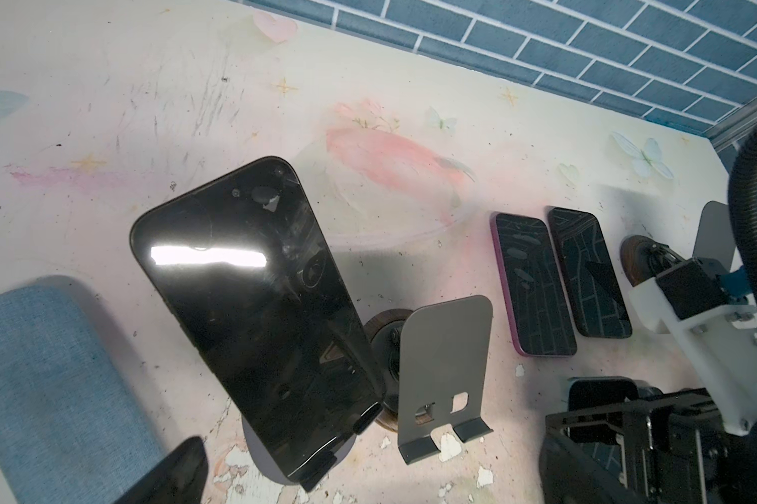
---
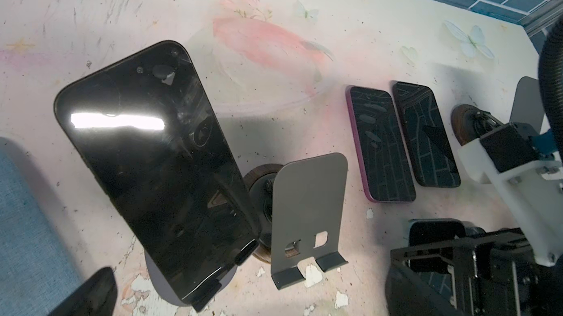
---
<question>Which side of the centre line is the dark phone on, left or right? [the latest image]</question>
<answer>Left.</answer>
